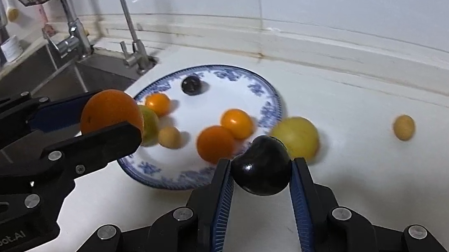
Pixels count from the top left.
Operator: Looking through the camera, which side of the small tan fruit at (x=404, y=127) does the dark plum sit on, left or right?
Robot: left
Operator: If the photo is rotated 180 degrees, on which side of the small tan fruit at (x=404, y=127) does the yellow fruit at (x=297, y=137) appear, left or right?
Robot: right
